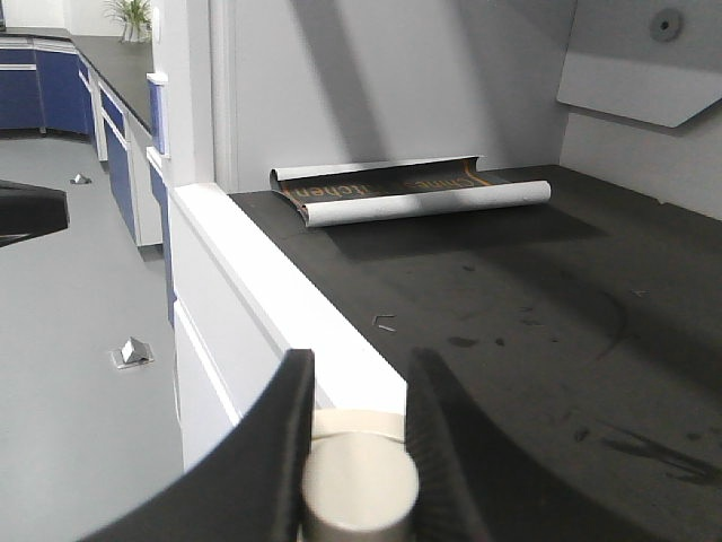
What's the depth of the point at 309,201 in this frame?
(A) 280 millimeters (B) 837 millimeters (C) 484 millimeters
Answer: B
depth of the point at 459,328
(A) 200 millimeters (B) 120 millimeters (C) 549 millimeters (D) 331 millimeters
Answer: C
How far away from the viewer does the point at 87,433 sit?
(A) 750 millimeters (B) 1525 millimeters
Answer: B
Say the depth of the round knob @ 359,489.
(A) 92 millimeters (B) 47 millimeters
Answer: A
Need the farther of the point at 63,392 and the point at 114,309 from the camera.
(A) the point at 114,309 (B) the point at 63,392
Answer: A
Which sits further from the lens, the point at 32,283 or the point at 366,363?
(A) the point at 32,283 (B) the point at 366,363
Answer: A
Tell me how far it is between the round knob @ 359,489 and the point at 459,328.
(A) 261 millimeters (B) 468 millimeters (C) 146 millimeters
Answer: B
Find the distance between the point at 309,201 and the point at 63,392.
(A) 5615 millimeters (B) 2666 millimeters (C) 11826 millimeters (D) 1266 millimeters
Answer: D
